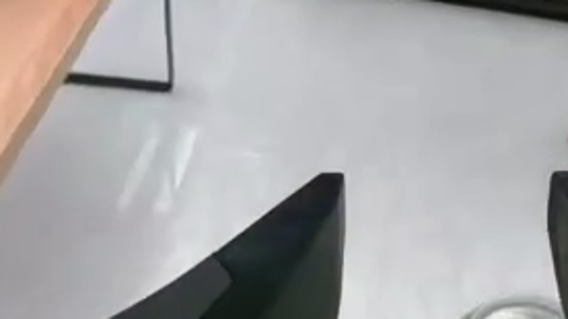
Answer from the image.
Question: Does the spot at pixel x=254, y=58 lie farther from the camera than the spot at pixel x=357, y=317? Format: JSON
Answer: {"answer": true}

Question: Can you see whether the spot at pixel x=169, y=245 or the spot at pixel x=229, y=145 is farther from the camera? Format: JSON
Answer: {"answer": "spot at pixel x=229, y=145"}

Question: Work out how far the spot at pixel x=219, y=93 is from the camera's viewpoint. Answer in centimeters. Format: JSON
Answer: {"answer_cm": 49.9}

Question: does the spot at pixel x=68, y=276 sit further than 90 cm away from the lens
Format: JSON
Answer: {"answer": false}

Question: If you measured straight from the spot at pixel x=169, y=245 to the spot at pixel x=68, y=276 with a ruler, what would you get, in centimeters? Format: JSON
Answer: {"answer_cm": 5.3}

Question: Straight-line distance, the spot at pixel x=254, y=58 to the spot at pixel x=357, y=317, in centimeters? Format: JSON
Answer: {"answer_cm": 24.3}

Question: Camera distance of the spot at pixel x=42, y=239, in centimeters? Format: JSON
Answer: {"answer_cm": 39.7}

